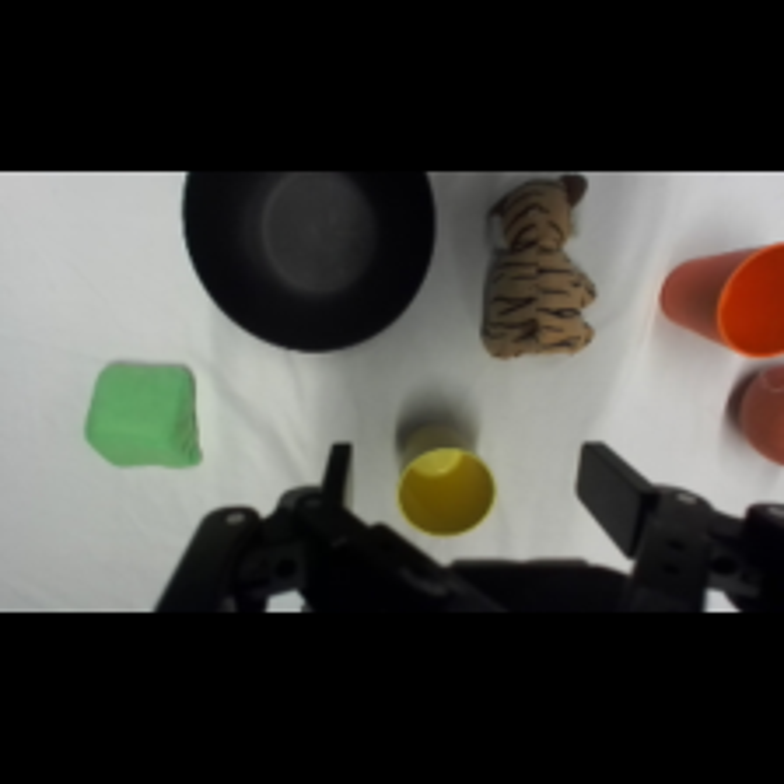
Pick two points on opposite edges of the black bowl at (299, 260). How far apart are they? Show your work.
Physical size: about 16.5 cm
Edges: (194, 262), (428, 262)
Apparent size = 428 - 194 = 234 px
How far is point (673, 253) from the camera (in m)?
0.37
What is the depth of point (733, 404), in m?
0.41
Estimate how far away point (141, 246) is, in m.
0.36
